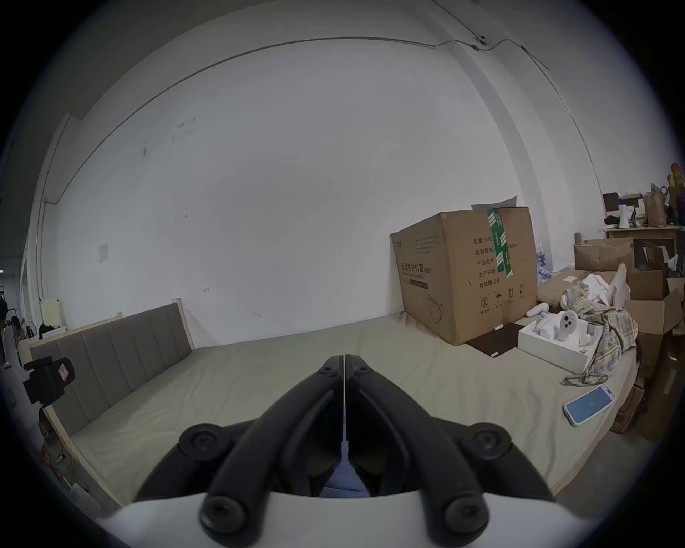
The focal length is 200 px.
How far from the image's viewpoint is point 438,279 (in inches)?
29.22

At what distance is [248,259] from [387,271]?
87.4 cm

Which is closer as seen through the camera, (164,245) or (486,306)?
(486,306)

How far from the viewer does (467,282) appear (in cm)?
64.2

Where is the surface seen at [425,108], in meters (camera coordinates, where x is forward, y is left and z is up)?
(1.212, -0.688, 1.375)

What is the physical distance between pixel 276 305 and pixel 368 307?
574 mm

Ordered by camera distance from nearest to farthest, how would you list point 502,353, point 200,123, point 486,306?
point 502,353, point 486,306, point 200,123

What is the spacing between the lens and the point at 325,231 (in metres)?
1.206

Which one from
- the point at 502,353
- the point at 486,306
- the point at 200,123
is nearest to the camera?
the point at 502,353

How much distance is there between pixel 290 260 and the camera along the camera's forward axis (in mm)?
1199

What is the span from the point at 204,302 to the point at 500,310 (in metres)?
1.654

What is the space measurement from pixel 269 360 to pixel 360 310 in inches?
24.61

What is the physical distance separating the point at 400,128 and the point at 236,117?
1256mm

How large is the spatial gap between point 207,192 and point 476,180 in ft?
6.622

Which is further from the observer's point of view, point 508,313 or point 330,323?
point 330,323

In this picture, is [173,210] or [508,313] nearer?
[508,313]

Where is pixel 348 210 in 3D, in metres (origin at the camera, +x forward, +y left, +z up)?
(1.211, -0.037, 0.395)

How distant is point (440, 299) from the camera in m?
0.746

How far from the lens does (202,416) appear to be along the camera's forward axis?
1.423ft

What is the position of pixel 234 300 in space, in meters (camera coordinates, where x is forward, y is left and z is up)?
(1.180, 0.694, -0.169)

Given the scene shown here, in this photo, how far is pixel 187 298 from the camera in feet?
3.766

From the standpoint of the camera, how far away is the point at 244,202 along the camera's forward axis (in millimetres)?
1155

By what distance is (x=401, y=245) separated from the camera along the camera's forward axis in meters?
1.084
